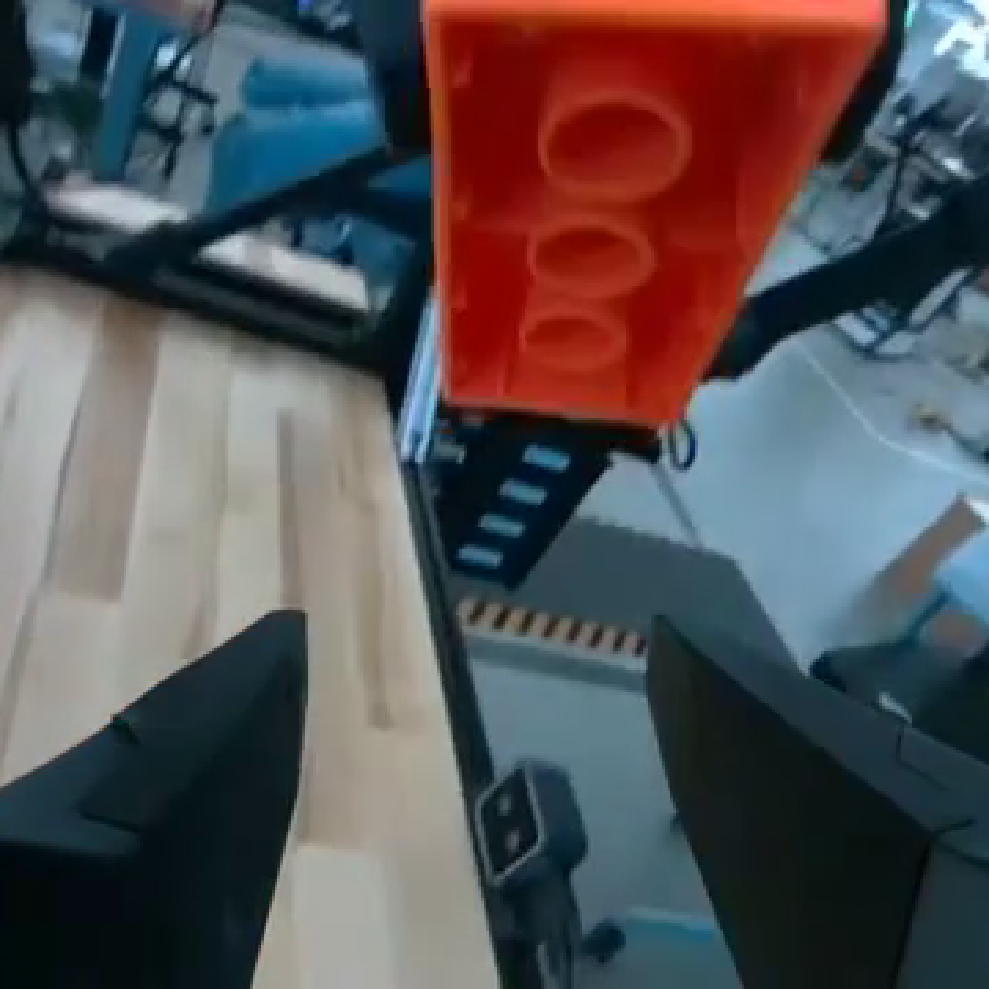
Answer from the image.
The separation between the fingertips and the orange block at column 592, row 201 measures 0.055 meters.
